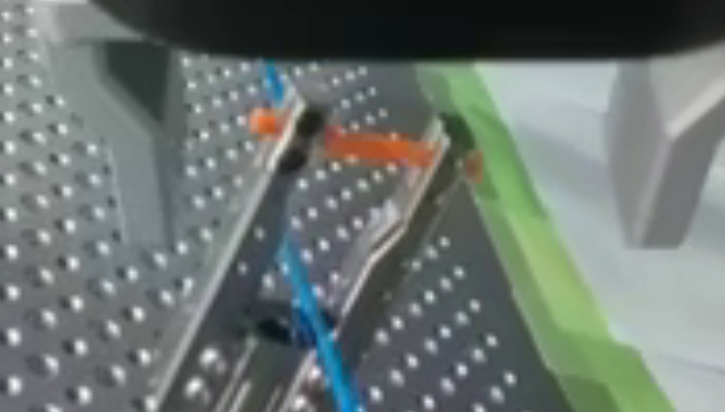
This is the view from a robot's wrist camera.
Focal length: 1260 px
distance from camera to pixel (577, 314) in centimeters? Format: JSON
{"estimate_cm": 51.6}

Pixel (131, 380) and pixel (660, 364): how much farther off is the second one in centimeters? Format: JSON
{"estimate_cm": 13.8}

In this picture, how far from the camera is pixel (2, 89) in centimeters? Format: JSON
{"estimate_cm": 47.7}

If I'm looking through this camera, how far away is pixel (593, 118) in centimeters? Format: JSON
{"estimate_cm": 72.1}

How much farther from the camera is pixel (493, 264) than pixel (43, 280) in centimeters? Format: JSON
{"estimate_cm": 12.1}

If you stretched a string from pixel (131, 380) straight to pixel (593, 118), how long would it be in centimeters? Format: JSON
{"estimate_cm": 41.3}

